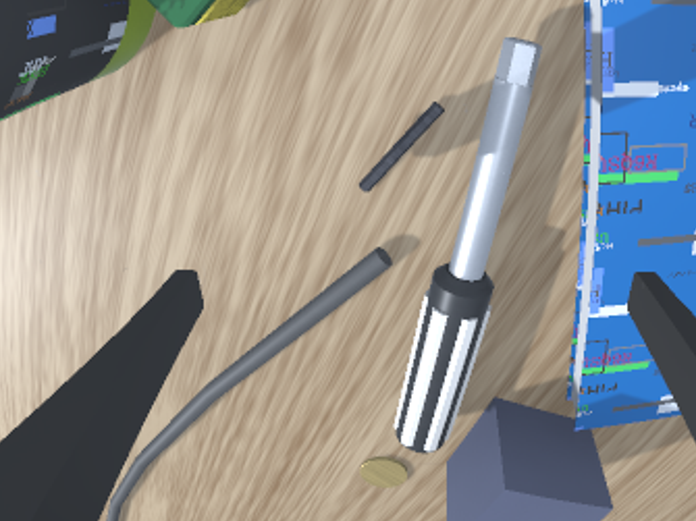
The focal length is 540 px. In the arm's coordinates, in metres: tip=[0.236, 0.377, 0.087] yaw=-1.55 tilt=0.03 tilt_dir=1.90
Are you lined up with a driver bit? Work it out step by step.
Driver bit: pixel (402, 146)
Where the gripper would land: (419, 225)
Offset right in the picture ≈ -0.004 m
Offset up in the picture ≈ 0.024 m
Picture right, in the arm's axes = (cos(yaw), sin(yaw)) = (cos(-1.55), sin(-1.55)) = (0.021, -1.000)
Picture up, in the arm's axes = (-sin(yaw), cos(yaw)) = (1.000, 0.021)
Move = offset right * picture right + offset up * picture up = -0.004 * (0.021, -1.000) + 0.024 * (1.000, 0.021) = (0.024, 0.005) m
New position = tip + move = (0.236, 0.377) + (0.024, 0.005) = (0.260, 0.382) m
Length of the move = sqrt(0.024^2 + 0.005^2) = 0.025 m
Lined up (within 0.02 m)? 0.025 >= 0.02, so no
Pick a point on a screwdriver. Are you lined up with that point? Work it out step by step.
Screwdriver: pixel (464, 277)
Where the gripper would land: (419, 225)
Offset right in the picture ≈ 0.012 m
Offset up in the picture ≈ -0.008 m
Picture right, in the arm's axes = (cos(yaw), sin(yaw)) = (cos(-1.55), sin(-1.55)) = (0.021, -1.000)
Picture up, in the arm's axes = (-sin(yaw), cos(yaw)) = (1.000, 0.021)
Move = offset right * picture right + offset up * picture up = 0.012 * (0.021, -1.000) + (-0.008) * (1.000, 0.021) = (-0.008, -0.012) m
New position = tip + move = (0.236, 0.377) + (-0.008, -0.012) = (0.228, 0.365) m
Length of the move = sqrt((-0.008)^2 + (-0.012)^2) = 0.014 m
Lined up (within 0.02 m)? 0.014 < 0.02, so yes
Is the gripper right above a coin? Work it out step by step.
Coin: pixel (383, 472)
Where the gripper would land: (419, 225)
Offset right in the picture ≈ -0.014 m
Offset up in the picture ≈ -0.109 m
Picture right, in the arm's axes = (cos(yaw), sin(yaw)) = (cos(-1.55), sin(-1.55)) = (0.021, -1.000)
Picture up, in the arm's axes = (-sin(yaw), cos(yaw)) = (1.000, 0.021)
Move = offset right * picture right + offset up * picture up = -0.014 * (0.021, -1.000) + (-0.109) * (1.000, 0.021) = (-0.109, 0.012) m
New position = tip + move = (0.236, 0.377) + (-0.109, 0.012) = (0.127, 0.389) m
Length of the move = sqrt((-0.109)^2 + 0.012^2) = 0.110 m
Lined up (within 0.02 m)? 0.110 >= 0.02, so no
